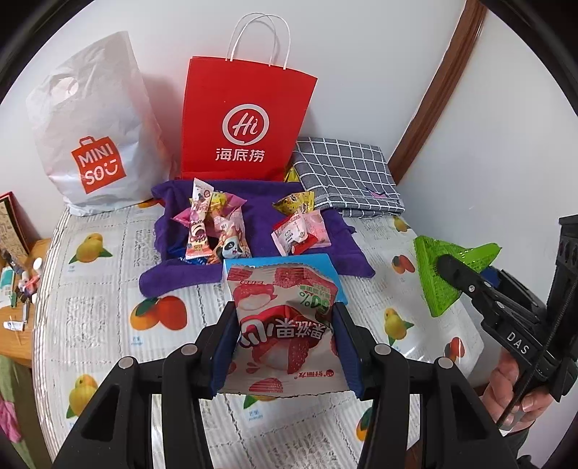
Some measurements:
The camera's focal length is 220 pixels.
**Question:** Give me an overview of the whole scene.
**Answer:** Two black grippers reach over a table with a fruit-patterned cover, one holding a red and clear wrapped packet and the other a green one. On the table are a purple cloth with several snack packets on it, a blue item, and a folded checked cloth. A red paper bag and a white plastic bag stand at the back by a pale wall.

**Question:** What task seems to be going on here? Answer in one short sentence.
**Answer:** Two grippers seem to be picking up and sorting wrapped snacks on a table.

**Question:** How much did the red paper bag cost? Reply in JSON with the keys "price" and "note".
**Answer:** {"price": null, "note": "The photo doesn't show what the bag cost."}

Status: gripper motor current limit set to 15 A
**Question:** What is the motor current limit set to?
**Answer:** 15 A

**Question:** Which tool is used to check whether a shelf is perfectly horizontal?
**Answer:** A spirit level

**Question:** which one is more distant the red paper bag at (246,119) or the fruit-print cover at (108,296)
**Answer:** the red paper bag

